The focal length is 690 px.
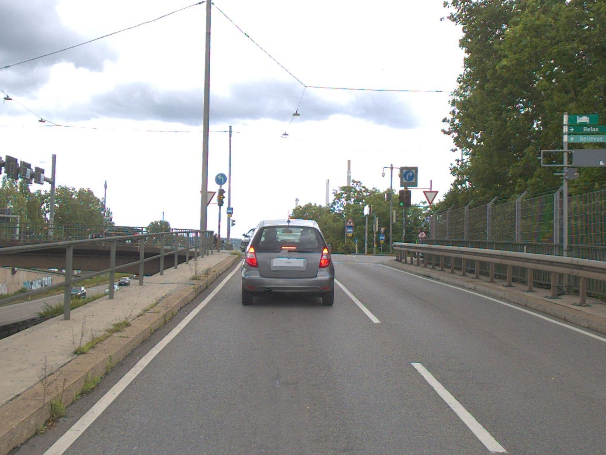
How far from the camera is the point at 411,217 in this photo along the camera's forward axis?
7916 cm

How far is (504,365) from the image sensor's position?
7669mm

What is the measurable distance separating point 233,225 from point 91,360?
5697 cm

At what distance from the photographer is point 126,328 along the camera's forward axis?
8.46 meters

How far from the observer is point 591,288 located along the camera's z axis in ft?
44.5

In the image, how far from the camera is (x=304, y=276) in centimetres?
1234

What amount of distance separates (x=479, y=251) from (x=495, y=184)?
9.92 metres

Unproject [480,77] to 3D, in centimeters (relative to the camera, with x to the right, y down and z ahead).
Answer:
(653, -527, 2524)

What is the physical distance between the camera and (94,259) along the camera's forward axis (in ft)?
124

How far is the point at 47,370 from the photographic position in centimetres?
614

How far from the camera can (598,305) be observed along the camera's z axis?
12.0 m

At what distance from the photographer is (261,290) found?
12.3 meters

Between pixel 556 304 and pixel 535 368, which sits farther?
pixel 556 304

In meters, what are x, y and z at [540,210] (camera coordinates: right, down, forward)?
(6.75, -0.46, 19.52)

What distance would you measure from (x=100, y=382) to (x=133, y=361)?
1011 mm

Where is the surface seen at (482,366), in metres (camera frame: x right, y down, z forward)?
(1.96, 1.44, 7.51)

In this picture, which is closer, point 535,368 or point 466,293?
point 535,368

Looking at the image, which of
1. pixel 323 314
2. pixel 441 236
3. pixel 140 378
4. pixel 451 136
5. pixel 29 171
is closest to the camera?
pixel 140 378

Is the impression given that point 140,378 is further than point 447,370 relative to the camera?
No

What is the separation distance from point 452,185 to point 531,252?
14250mm

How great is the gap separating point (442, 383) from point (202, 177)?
2593cm

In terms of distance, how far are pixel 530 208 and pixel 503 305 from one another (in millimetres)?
6894

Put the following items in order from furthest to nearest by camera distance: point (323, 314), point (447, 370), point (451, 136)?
point (451, 136), point (323, 314), point (447, 370)
